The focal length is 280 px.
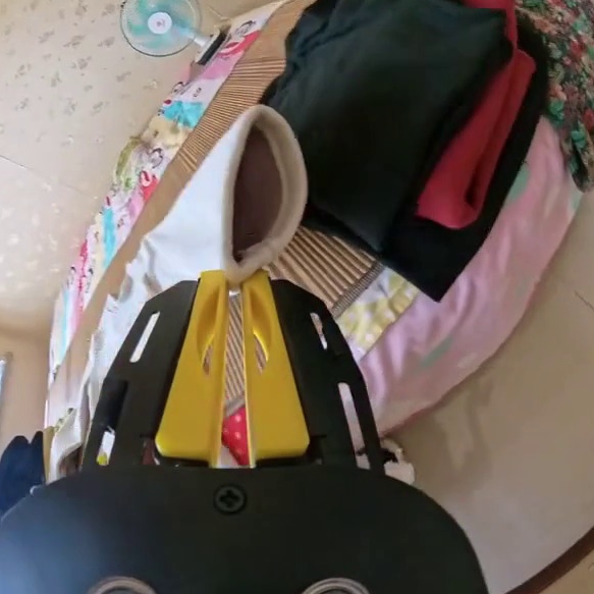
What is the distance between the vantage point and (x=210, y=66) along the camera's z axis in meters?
1.174

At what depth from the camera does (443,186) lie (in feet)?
0.721

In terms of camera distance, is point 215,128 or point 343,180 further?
point 215,128

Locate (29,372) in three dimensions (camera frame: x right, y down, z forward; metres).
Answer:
(-2.409, 0.765, 1.801)

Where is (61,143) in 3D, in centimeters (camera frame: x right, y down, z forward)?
(-159.8, -109.2, 134.6)

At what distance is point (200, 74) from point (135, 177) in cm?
72.1

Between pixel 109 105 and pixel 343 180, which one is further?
pixel 109 105

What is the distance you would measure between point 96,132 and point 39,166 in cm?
51.1

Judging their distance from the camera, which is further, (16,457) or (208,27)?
(208,27)

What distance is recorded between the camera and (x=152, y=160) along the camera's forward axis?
1.271m

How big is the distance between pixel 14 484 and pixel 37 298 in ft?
6.211

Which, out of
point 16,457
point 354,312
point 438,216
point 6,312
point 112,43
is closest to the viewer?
point 438,216

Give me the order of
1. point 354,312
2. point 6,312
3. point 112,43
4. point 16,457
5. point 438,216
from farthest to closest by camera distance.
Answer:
point 6,312
point 112,43
point 16,457
point 354,312
point 438,216

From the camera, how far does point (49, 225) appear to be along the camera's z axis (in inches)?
64.18

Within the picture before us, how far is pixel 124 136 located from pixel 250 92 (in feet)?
4.695

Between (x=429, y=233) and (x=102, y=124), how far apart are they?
7.192ft

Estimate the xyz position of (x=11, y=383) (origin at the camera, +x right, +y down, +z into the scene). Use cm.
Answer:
(-244.7, 84.4, 160.7)

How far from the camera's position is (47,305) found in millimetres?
1979

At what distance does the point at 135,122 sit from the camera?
61.54 inches

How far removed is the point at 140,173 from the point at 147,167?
0.099m

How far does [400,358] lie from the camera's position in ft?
1.139

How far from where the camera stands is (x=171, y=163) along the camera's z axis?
1.050m

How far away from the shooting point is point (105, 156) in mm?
1591
